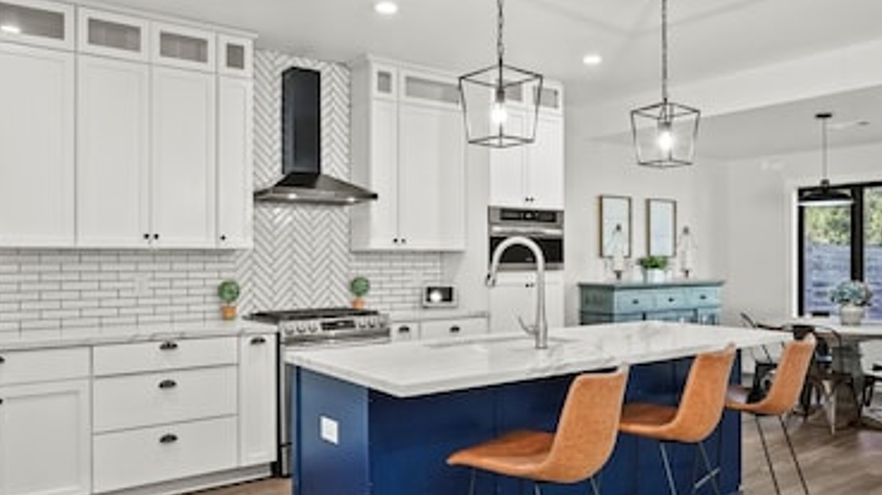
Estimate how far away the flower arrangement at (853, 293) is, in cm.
609.0
